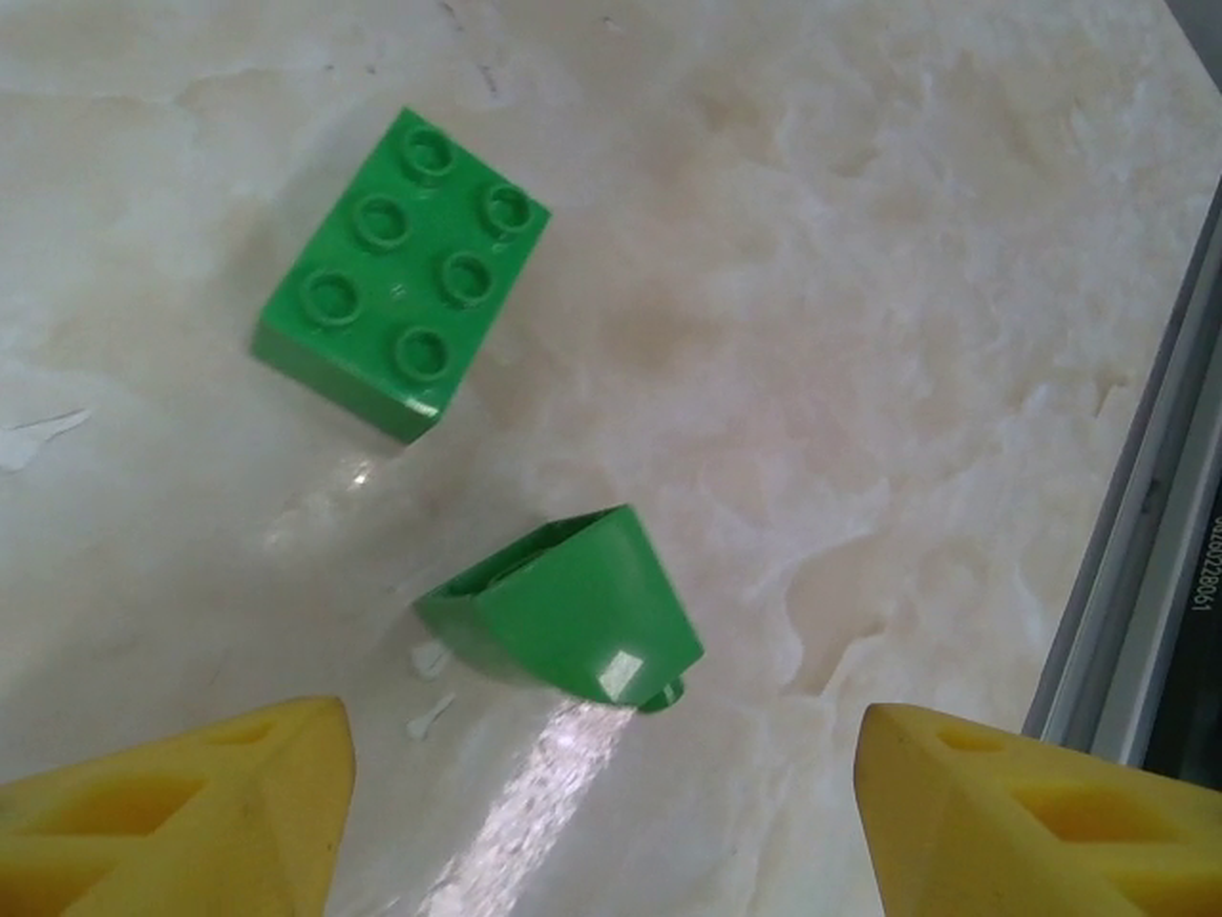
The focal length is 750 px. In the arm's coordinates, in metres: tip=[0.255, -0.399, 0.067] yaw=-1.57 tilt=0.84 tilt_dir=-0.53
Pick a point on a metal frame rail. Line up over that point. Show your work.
Metal frame rail: pixel (1148, 516)
Where the gripper would land: (468, 711)
Error right in the picture ≈ 0.241 m
Error up in the picture ≈ 0.058 m
Picture right, in the arm's axes = (cos(yaw), sin(yaw)) = (cos(-1.57), sin(-1.57)) = (0.001, -1.000)
Picture up, in the arm's axes = (-sin(yaw), cos(yaw)) = (1.000, 0.001)
Move = error right × picture right + error up × picture up = 0.241 × (0.001, -1.000) + 0.058 × (1.000, 0.001) = (0.058, -0.241) m
Target = tip + move = (0.255, -0.399) + (0.058, -0.241) = (0.313, -0.640) m
Length of the move = √(0.058² + (-0.241)²) = 0.248 m
Lined up to begin with (within 0.02 m)? 0.248 ≥ 0.02, so no
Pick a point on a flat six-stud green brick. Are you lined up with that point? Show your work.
Flat six-stud green brick: pixel (400, 272)
Where the gripper would land: (468, 711)
Error right in the picture ≈ -0.024 m
Error up in the picture ≈ 0.071 m
Picture right, in the arm's axes = (cos(yaw), sin(yaw)) = (cos(-1.57), sin(-1.57)) = (0.001, -1.000)
Picture up, in the arm's axes = (-sin(yaw), cos(yaw)) = (1.000, 0.001)
Move = error right × picture right + error up × picture up = -0.024 × (0.001, -1.000) + 0.071 × (1.000, 0.001) = (0.071, 0.024) m
Target = tip + move = (0.255, -0.399) + (0.071, 0.024) = (0.326, -0.375) m
Length of the move = √(0.071² + 0.024²) = 0.075 m
Lined up (within 0.02 m)? 0.075 ≥ 0.02, so no
